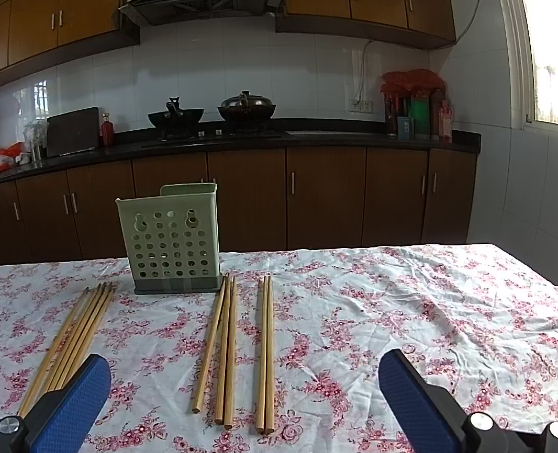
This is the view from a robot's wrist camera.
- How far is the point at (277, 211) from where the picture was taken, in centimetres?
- 164.3 centimetres.
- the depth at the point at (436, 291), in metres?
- 0.450 metres.
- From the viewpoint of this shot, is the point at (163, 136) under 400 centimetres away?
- Yep.
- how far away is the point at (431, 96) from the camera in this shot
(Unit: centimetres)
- 185.6 centimetres.
